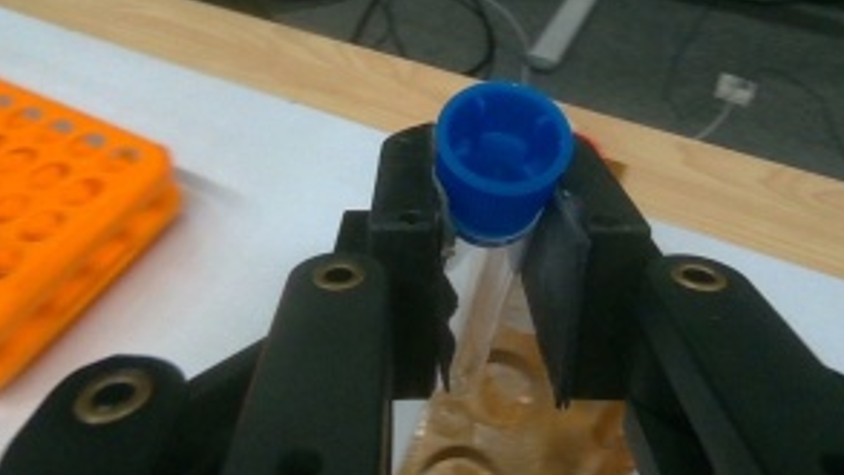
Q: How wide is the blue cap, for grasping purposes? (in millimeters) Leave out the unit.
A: 18
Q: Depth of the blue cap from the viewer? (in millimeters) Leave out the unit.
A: 94
